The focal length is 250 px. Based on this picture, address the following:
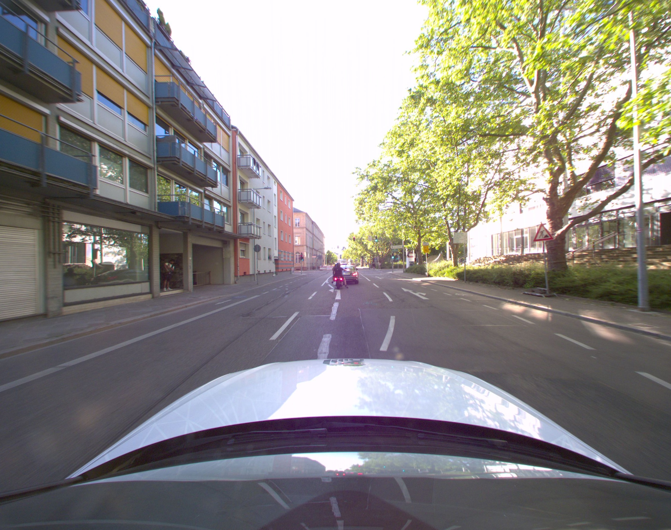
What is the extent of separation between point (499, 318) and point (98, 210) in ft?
44.8

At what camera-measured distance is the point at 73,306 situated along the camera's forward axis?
819 centimetres

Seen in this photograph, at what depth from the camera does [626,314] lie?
6815 mm

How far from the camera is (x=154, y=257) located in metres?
11.6

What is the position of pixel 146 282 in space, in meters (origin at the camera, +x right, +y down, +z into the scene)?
(-8.65, 0.84, 11.19)

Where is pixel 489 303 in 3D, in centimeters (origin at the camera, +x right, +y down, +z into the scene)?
(570, 150, 959)

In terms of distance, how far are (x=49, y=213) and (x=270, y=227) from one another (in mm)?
22326

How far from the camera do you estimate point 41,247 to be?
738cm

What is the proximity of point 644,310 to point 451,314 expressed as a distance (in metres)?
5.31

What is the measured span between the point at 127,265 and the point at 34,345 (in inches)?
257

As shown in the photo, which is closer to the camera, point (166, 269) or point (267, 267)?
point (166, 269)

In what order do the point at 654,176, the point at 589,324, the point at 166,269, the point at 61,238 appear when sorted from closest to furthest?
the point at 589,324, the point at 61,238, the point at 166,269, the point at 654,176

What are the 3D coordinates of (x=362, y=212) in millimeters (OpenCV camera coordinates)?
(2879, -6472, 32105)

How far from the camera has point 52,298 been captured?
24.7 feet

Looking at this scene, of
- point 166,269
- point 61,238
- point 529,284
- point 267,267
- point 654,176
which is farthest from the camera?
point 267,267

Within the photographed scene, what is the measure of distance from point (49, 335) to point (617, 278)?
16325mm

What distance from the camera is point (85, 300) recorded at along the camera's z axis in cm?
856

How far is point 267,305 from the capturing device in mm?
9961

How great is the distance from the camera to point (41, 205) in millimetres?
7300

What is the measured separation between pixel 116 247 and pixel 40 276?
4545 mm

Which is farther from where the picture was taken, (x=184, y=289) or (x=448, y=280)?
(x=448, y=280)

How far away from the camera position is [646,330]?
18.0 ft

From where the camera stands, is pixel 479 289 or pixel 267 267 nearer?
pixel 479 289
